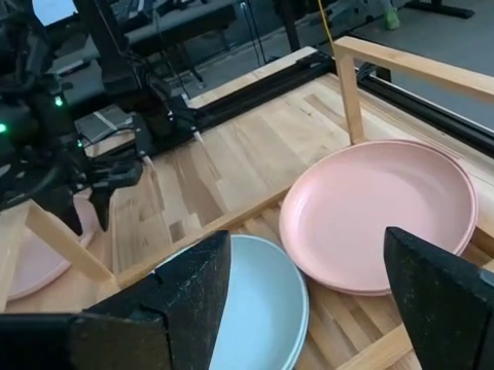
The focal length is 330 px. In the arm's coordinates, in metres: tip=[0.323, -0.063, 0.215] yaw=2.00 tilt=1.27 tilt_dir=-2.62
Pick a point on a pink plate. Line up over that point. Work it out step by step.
Pink plate: pixel (390, 183)
Spot straight below the gripper: below the picture
Offset right in the picture ~ 0.070 m
Offset up in the picture ~ 0.220 m
Picture right, in the arm's axes = (cos(yaw), sin(yaw)) = (cos(2.00), sin(2.00)) = (-0.416, 0.909)
Picture up, in the arm's axes = (-sin(yaw), cos(yaw)) = (-0.909, -0.416)
Move = offset right * picture right + offset up * picture up = 0.070 * (-0.416, 0.909) + 0.220 * (-0.909, -0.416) = (-0.229, -0.028) m
Target = tip + move = (0.323, -0.063) + (-0.229, -0.028) = (0.094, -0.091) m
Distance to move = sqrt((-0.229)**2 + (-0.028)**2) = 0.231 m
Lined up before the move (within 0.02 m)? 0.231 >= 0.02, so no
